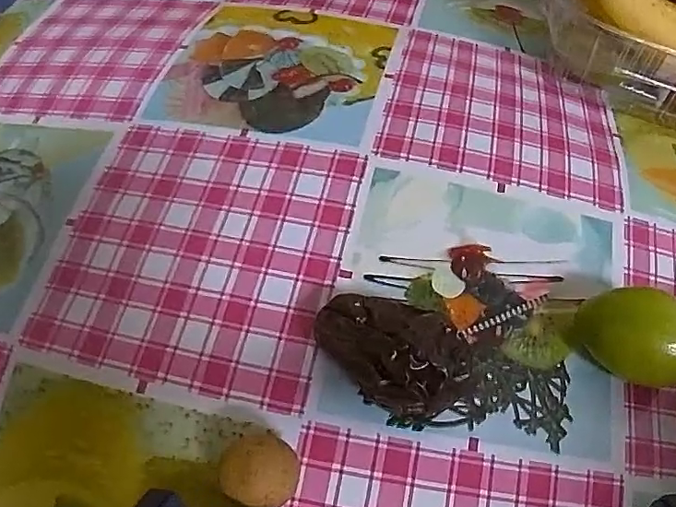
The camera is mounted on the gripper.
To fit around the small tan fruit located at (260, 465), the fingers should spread 2.5 centimeters.
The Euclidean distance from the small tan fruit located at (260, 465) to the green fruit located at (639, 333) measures 13.9 centimeters.
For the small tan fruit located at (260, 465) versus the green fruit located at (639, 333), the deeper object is the green fruit.
